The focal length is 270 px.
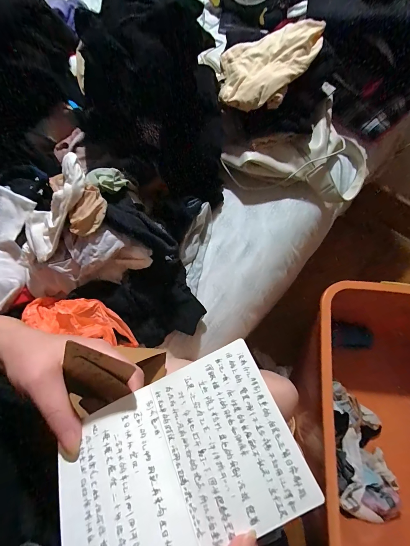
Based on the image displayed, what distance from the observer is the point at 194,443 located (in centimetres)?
19.4

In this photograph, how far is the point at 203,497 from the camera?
18.0 centimetres

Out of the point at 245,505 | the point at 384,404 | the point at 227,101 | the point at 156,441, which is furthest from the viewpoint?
the point at 384,404

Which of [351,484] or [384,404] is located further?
[384,404]

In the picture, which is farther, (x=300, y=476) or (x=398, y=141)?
(x=398, y=141)

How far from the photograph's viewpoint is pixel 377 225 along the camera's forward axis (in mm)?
1011

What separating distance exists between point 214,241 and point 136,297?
0.612 ft

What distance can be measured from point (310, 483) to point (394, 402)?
47.71 inches

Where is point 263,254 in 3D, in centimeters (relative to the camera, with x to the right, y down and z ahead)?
(11.5, -3.7, 51.8)

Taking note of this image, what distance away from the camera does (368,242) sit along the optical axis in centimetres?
105.1

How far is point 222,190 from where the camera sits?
0.550 metres

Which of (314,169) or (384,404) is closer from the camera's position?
(314,169)

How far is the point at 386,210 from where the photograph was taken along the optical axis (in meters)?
0.970

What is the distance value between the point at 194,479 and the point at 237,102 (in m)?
0.535

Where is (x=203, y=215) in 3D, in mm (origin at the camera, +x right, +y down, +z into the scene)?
(-3, -107, 497)

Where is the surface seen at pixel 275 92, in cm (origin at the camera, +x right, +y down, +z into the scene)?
(12.2, -31.1, 45.7)

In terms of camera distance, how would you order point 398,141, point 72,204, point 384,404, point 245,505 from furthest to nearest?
point 384,404, point 398,141, point 72,204, point 245,505

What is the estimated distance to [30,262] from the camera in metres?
0.389

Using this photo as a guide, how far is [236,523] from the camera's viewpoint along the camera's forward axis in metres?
0.171

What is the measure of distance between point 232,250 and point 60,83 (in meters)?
0.482

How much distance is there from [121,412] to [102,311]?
220mm

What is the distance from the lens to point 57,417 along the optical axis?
205 mm

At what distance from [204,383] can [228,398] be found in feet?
0.069
